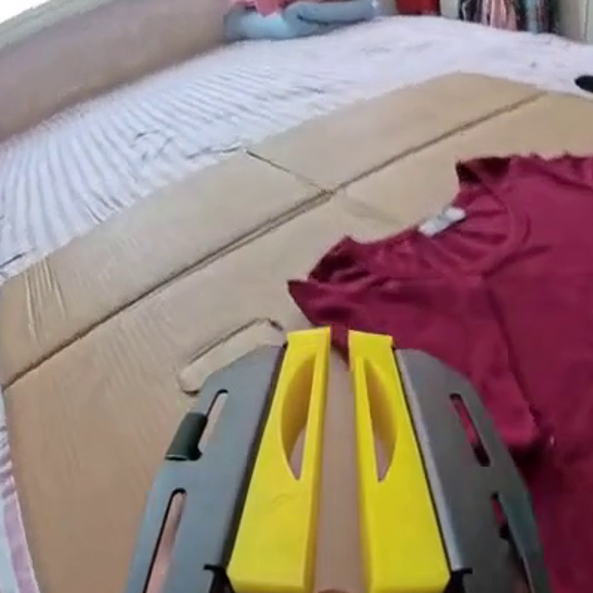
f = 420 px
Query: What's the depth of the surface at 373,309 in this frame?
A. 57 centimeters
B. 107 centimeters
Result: A
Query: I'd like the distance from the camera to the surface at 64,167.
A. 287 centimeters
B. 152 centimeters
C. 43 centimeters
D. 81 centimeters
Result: B
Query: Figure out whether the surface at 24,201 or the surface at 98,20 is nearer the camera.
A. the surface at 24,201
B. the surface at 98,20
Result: A
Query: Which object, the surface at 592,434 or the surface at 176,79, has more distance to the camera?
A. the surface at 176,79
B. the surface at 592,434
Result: A
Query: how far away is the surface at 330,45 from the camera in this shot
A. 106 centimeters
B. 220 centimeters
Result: B
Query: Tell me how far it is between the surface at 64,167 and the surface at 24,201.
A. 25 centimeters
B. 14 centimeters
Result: A
